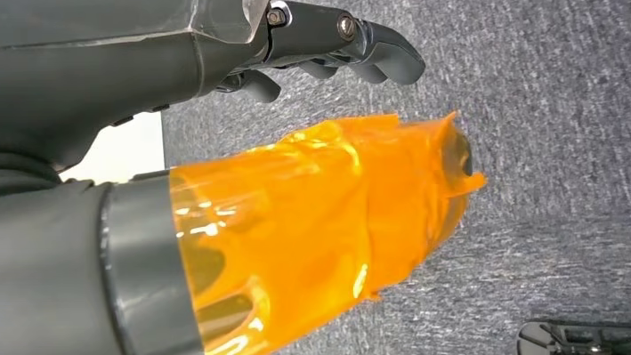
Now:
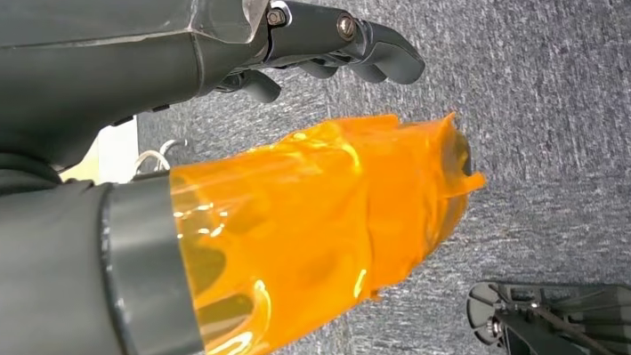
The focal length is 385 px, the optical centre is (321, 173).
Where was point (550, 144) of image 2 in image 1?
[595, 176]
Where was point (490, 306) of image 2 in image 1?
[544, 348]
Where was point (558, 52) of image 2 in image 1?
[597, 82]
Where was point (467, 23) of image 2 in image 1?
[498, 56]
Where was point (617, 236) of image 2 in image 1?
out of view
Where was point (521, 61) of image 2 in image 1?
[558, 92]
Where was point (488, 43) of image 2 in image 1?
[520, 75]
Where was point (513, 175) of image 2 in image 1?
[557, 209]
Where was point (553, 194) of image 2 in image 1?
[602, 228]
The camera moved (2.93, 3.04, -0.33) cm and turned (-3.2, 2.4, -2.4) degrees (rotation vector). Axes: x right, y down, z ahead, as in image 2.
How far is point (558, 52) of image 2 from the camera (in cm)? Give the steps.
In image 1: (597, 82)
Lens distortion: small
With the camera's turn undone = (597, 82) rotated by (3.2, -2.4, 2.4) degrees = (581, 73)
Disparity in x = 581 - 558 = 23 px
Pixels from centre = 581 - 321 = 260 px
Depth = (focal length * move right - pixels from centre * move ahead) / disparity = (385 * 2.93 - 260 * (-0.33)) / 23 = (1128.05 - (-85.8)) / 23 = 1213.85 / 23 = 52.8 cm
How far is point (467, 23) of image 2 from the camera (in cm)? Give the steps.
In image 1: (498, 56)
Lens distortion: small
With the camera's turn undone = (498, 56) rotated by (3.2, -2.4, 2.4) degrees = (487, 42)
Disparity in x = 487 - 467 = 20 px
Pixels from centre = 487 - 321 = 166 px
Depth = (focal length * move right - pixels from centre * move ahead) / disparity = (385 * 2.93 - 166 * (-0.33)) / 20 = (1128.05 - (-54.78)) / 20 = 1182.83 / 20 = 59.1 cm
